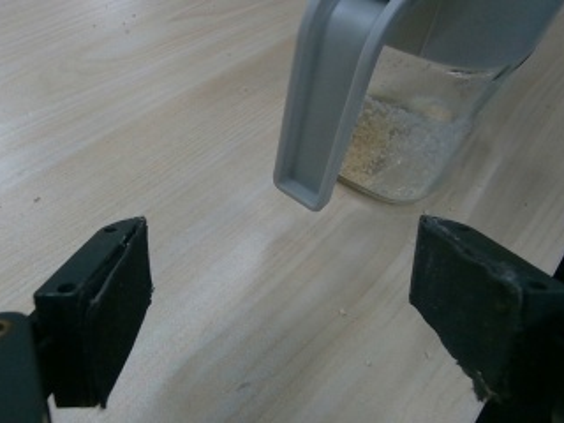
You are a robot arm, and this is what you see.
the point at (224, 328) depth estimate: 13.4 centimeters
deeper of the point at (55, 385) and the point at (325, 277): the point at (325, 277)
camera range to the point at (540, 83): 25.0 centimeters
